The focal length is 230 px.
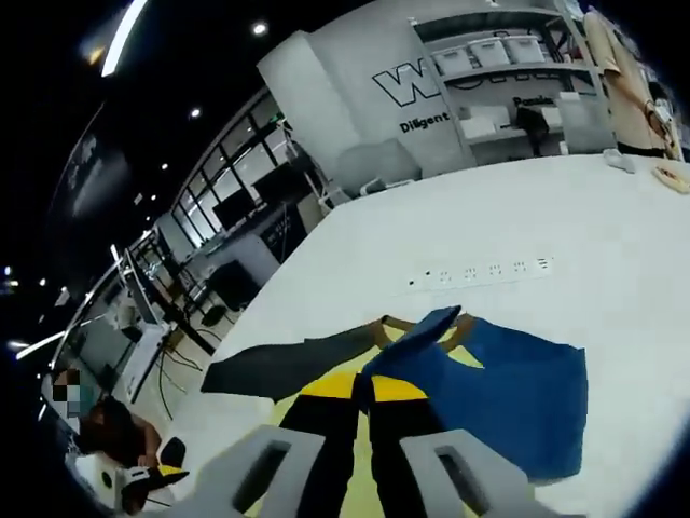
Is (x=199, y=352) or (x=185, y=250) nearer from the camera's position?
(x=199, y=352)

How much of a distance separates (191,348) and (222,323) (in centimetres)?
72.5

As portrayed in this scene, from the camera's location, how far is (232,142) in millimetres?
3132

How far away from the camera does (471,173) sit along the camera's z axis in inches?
26.97

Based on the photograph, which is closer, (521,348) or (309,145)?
(521,348)

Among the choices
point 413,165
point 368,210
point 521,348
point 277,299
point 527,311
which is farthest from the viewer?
point 413,165

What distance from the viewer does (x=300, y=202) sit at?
2.304 meters

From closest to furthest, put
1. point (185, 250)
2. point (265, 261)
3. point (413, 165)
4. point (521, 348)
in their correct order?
point (521, 348), point (413, 165), point (265, 261), point (185, 250)

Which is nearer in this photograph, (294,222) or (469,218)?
(469,218)

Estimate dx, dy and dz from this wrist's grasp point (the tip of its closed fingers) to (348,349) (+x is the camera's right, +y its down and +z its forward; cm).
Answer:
(-2.5, 6.2, 19.7)

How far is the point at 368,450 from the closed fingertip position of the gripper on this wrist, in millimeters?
149

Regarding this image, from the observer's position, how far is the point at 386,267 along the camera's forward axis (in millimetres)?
461

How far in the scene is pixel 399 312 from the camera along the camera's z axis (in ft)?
1.130

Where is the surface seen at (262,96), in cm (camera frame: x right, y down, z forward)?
(-145.1, -263.2, 246.2)

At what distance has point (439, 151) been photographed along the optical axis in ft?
6.719

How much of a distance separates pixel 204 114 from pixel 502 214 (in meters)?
4.401

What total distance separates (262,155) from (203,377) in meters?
3.705

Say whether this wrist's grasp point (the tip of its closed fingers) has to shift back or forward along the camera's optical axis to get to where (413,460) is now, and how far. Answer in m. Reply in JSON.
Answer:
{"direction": "back", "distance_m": 0.081}

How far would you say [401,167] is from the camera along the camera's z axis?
1773 millimetres

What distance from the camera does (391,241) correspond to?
21.15 inches

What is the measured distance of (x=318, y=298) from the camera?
1.572 ft

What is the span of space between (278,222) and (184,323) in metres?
1.644

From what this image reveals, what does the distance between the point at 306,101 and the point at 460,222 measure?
2285 millimetres

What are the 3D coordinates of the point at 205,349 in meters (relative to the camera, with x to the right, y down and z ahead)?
(-0.550, 0.283, 0.648)

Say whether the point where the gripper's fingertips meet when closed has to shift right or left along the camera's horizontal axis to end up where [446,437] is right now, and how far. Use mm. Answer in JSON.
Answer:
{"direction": "right", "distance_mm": 17}

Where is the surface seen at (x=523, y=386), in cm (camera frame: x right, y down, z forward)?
(16.4, 11.6, 16.0)

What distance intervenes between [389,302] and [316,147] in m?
2.267
